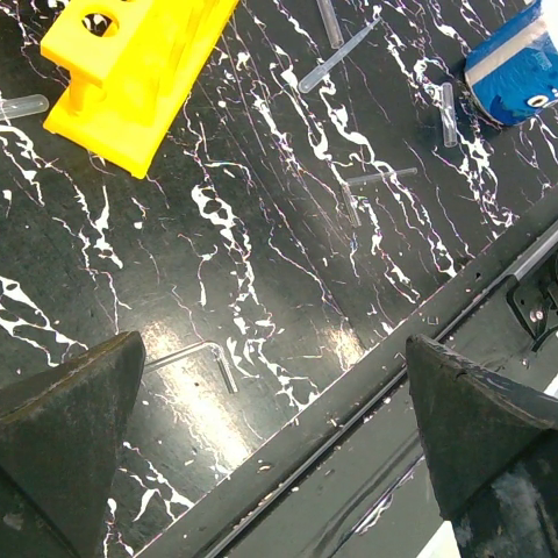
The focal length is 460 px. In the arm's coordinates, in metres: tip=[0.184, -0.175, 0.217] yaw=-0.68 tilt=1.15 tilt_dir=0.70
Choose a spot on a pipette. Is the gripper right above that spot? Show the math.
Pipette: at (307, 84)
Where the gripper would land: (162, 370)
Error right in the image: about 0.114 m
Error up in the image: about 0.273 m
Image right, in the arm's axes = (cos(yaw), sin(yaw)) = (cos(-0.68), sin(-0.68)) = (0.778, -0.629)
Image up, in the arm's axes = (-sin(yaw), cos(yaw)) = (0.629, 0.778)
Move = error right * image right + error up * image up = 0.114 * (0.778, -0.629) + 0.273 * (0.629, 0.778) = (0.260, 0.141) m
New position = tip + move = (0.184, -0.175) + (0.260, 0.141) = (0.444, -0.034) m
Distance to move = sqrt(0.260^2 + 0.141^2) = 0.296 m
Lined up (within 0.02 m)? 0.296 >= 0.02, so no
